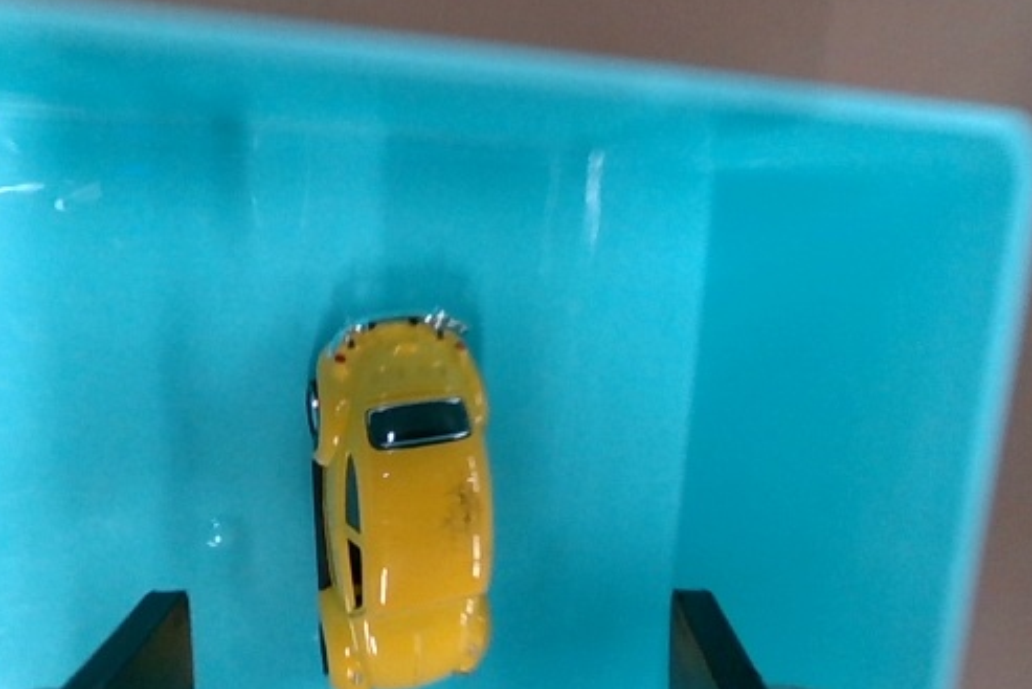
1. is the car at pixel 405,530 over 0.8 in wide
Yes
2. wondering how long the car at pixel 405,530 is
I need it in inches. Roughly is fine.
4 in
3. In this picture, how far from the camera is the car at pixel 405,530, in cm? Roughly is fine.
19 cm
